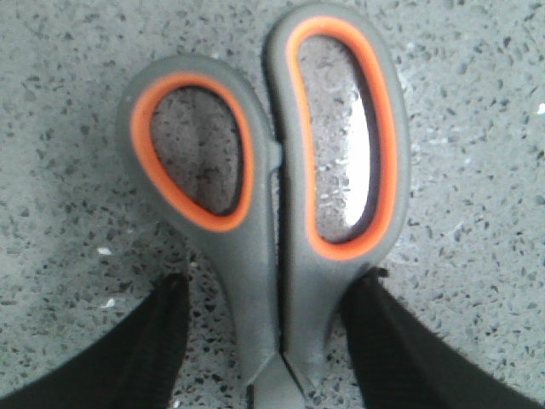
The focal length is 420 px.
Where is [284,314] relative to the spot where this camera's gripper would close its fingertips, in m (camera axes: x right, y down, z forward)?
(0.004, 0.003, 0.004)

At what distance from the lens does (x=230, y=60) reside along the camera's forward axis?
12.3 cm

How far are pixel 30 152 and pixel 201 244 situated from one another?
0.06 m

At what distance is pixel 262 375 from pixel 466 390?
0.07 meters

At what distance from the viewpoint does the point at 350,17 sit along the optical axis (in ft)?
0.37

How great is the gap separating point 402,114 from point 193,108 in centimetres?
6.0

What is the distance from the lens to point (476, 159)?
12.5cm

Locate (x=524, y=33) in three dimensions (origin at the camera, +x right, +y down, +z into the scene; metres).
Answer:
(0.072, -0.044, 0.121)

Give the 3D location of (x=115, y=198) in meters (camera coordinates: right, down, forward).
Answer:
(-0.047, 0.003, 0.127)

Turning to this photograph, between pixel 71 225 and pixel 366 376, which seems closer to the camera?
pixel 366 376

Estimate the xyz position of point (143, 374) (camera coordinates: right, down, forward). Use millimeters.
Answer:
(-23, 34, 76)

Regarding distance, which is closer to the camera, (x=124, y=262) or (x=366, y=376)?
(x=366, y=376)

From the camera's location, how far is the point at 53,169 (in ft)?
0.41

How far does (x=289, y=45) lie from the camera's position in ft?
0.37

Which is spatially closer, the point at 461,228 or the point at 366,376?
the point at 366,376

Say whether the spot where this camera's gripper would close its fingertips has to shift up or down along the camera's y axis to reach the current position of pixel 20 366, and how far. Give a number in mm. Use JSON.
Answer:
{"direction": "down", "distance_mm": 23}

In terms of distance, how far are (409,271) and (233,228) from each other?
5.6 centimetres

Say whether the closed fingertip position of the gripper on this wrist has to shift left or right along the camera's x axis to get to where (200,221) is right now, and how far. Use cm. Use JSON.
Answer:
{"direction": "left", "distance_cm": 2.0}

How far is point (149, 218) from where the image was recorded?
5.03 inches

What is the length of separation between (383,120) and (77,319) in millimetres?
109

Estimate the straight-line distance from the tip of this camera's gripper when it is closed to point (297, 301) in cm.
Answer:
0.8

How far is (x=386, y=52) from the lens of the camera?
0.371 ft

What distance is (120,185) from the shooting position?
0.13 metres

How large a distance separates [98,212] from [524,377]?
0.14 meters

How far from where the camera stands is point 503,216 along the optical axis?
4.99 inches
